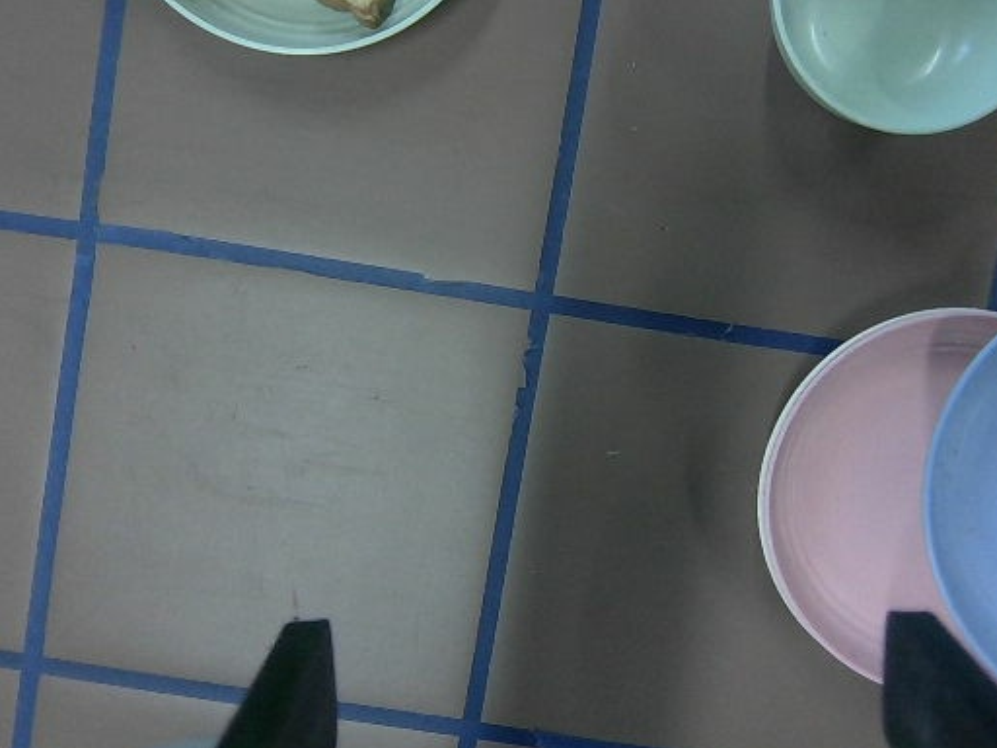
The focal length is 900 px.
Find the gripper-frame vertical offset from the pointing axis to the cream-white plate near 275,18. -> up 17.3 cm
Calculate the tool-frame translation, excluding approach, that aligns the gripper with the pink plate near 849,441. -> right 15.5 cm, down 4.7 cm
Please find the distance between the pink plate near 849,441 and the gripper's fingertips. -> 35.9 cm
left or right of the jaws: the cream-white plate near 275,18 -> left
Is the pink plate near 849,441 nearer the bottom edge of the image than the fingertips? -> no
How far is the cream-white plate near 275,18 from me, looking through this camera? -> 46.2 cm
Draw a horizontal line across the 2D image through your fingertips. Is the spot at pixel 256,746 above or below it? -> below
